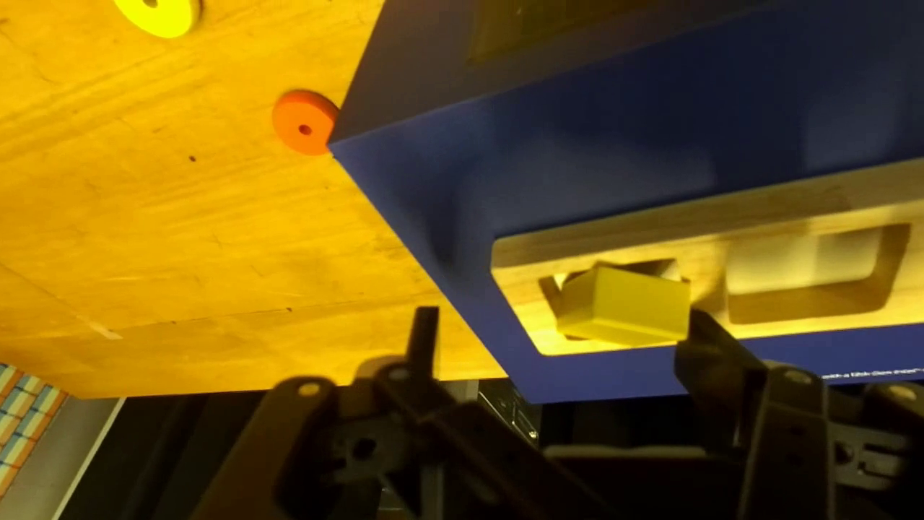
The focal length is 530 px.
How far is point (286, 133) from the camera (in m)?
0.294
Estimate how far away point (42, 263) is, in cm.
45.6
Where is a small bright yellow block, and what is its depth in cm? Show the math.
Location: (624, 308)
Edge pixels: (561, 298), (688, 319)
Size in the image = sqrt((688 - 561)^2 + (319 - 298)^2) = 129 px
Actual size: about 3.5 cm
Distance = focal length * actual size / size in the image = 530 * 3.5 / 129 = 14.4 cm
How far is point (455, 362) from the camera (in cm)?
51.5
